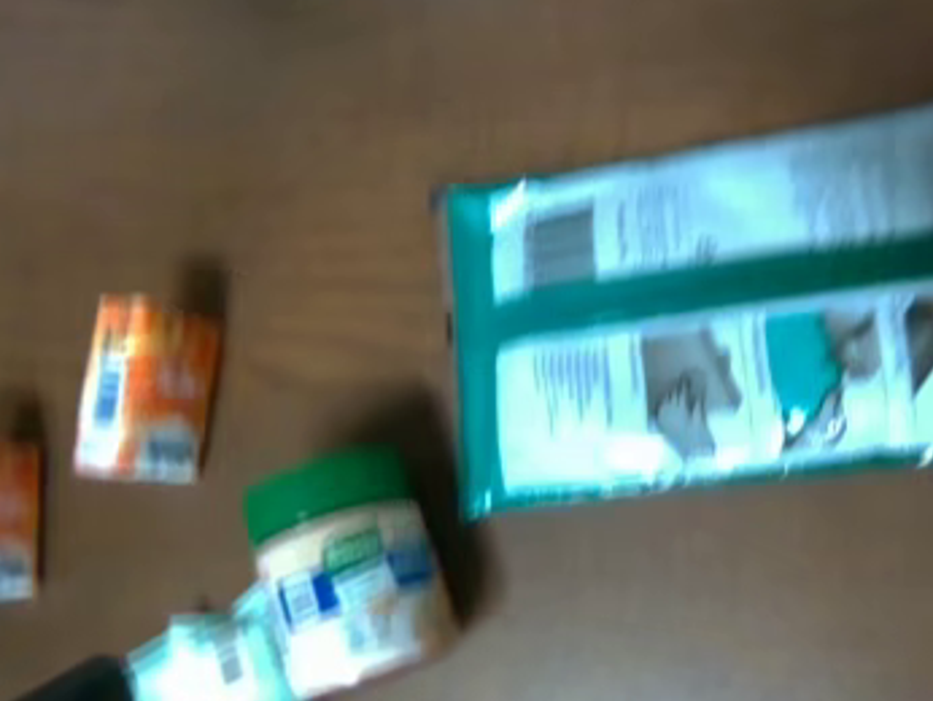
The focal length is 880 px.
How wide does the barcode at pixel (559, 235) measure? In cm, please. A rough figure will do.
Answer:
Approximately 3 centimetres
I'm curious how wide the packet at pixel (157, 343) is. In cm, please. A rough figure will do.
Answer:
Approximately 5 centimetres
how wide the jar at pixel (349, 572) is? In cm, please. A rough figure will do.
Answer:
Approximately 6 centimetres
